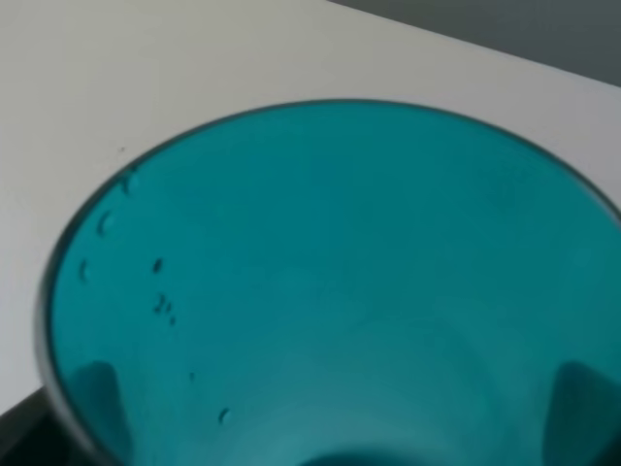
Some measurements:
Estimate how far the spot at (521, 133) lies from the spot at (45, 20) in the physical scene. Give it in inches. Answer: ~9.2 in
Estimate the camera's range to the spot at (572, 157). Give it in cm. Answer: About 22.4 cm.
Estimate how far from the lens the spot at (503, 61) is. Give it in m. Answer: 0.268 m, roughly.
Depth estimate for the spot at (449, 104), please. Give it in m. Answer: Maybe 0.248 m.
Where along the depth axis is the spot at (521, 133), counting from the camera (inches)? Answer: About 9.2 in from the camera.
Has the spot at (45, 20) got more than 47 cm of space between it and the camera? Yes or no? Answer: no
